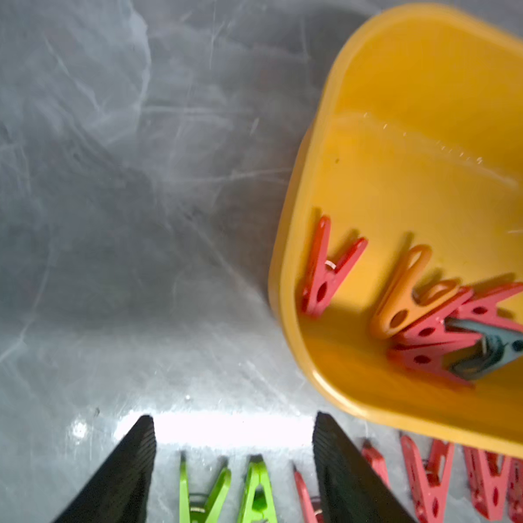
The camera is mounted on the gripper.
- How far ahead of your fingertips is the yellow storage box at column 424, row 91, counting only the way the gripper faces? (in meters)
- 0.112 m
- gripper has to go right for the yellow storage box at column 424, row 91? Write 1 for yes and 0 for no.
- 1
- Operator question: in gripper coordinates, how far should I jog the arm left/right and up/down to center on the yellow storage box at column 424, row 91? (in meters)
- right 0.097 m / up 0.094 m
